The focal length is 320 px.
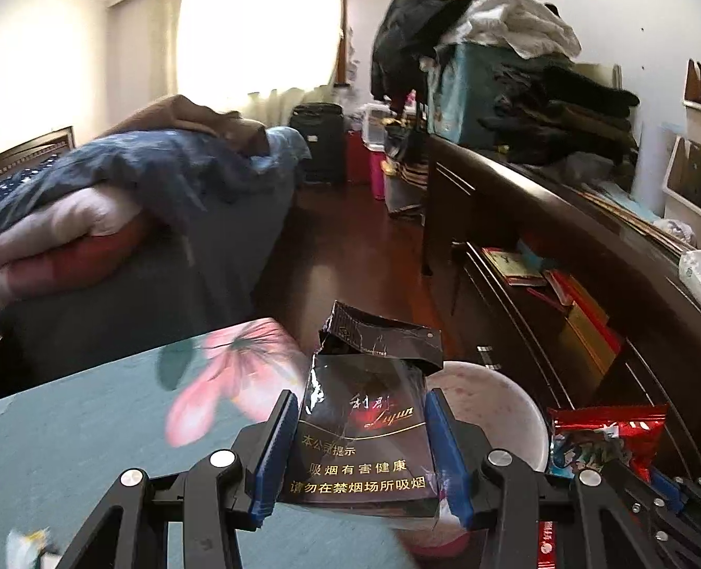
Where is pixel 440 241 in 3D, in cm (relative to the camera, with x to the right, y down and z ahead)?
(33.2, -16.3, 115.3)

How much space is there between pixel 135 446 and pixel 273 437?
231mm

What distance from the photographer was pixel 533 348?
1.739 feet

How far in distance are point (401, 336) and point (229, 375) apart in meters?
0.21

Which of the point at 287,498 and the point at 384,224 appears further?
the point at 384,224

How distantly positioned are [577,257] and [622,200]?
207 millimetres

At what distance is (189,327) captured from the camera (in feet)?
1.90

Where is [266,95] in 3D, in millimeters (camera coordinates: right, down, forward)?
(-773, -1749, 2486)

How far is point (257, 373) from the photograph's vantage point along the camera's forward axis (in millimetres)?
289

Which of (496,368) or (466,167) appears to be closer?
(496,368)

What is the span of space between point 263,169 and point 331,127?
1.69 metres

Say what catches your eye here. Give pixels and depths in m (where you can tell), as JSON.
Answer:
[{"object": "dark cigarette pack", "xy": [365, 442], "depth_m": 0.093}, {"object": "white speckled bin", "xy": [500, 416], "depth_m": 0.386}, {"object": "white wrapper", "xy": [26, 567]}, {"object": "bed", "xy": [218, 248], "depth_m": 0.747}, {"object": "dark wooden dresser", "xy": [599, 270], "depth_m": 0.343}]

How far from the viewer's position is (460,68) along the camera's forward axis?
28.68 inches

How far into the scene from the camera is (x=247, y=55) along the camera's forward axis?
225.5 cm

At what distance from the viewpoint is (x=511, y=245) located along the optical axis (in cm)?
86.3

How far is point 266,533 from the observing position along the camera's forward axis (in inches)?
6.28

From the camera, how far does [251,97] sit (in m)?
2.48

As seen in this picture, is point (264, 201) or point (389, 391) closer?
point (389, 391)
